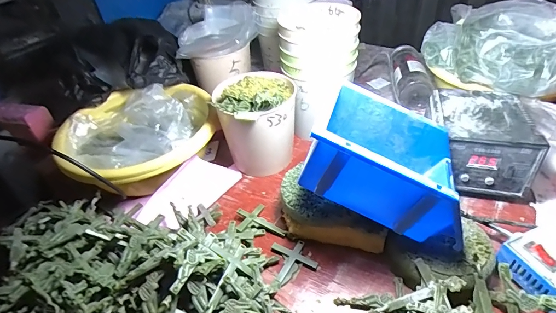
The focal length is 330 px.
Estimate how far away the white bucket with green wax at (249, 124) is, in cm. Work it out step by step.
Edges: (253, 71), (253, 176)
Real span ≈ 15.6 cm
Apparent span = 176 - 71 = 105 px
Depth = focal length × real span / apparent span = 330 × 15.6 / 105 = 49.0 cm
